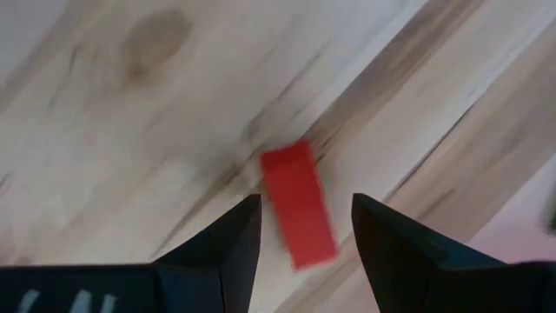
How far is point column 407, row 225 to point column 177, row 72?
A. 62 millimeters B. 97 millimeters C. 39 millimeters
B
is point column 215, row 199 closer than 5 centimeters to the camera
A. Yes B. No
B
